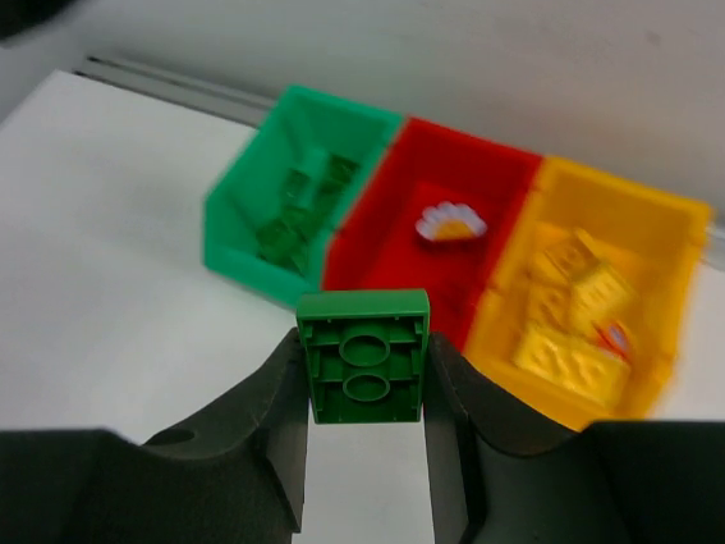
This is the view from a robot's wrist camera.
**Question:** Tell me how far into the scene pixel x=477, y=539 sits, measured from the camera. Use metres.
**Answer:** 0.070 m.

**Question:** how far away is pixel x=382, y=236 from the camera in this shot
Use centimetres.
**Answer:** 44.6 cm.

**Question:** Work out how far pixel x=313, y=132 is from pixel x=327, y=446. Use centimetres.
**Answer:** 28.9 cm.

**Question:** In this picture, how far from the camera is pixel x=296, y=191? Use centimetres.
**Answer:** 49.0 cm.

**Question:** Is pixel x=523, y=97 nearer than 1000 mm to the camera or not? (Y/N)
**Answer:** Y.

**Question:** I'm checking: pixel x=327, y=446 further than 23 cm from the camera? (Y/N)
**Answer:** Y.

